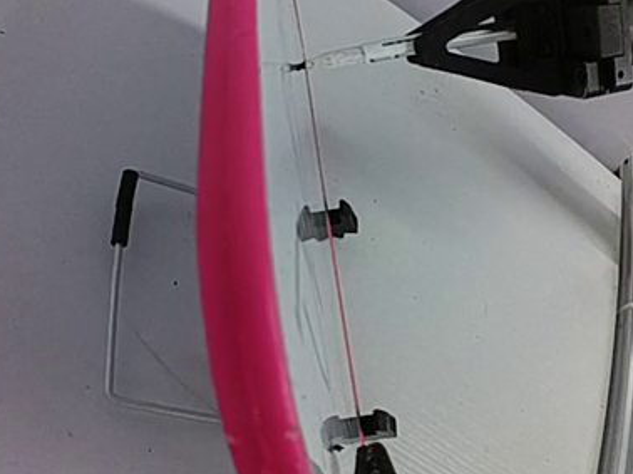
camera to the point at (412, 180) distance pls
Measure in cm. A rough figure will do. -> The camera is separated from the point at (412, 180) by 51 cm.
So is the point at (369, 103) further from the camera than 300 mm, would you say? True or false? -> true
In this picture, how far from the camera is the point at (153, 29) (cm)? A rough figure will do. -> The camera is separated from the point at (153, 29) by 49 cm.
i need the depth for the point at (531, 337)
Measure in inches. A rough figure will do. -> The estimated depth of the point at (531, 337) from the camera is 18 in.
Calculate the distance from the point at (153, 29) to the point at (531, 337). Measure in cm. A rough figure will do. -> A string stretched from the point at (153, 29) to the point at (531, 337) would measure 43 cm.
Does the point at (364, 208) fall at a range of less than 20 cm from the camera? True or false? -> false
